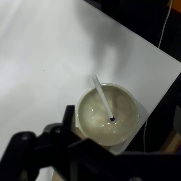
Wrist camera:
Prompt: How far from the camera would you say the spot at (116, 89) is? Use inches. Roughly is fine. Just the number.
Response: 15

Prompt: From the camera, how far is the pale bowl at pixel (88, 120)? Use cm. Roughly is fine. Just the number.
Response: 43

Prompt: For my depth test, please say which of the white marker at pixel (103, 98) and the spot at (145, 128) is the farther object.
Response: spot at (145, 128)

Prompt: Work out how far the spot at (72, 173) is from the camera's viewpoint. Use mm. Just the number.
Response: 99

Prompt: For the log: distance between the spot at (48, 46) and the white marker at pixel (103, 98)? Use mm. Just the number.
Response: 179

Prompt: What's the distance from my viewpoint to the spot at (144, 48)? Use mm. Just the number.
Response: 425

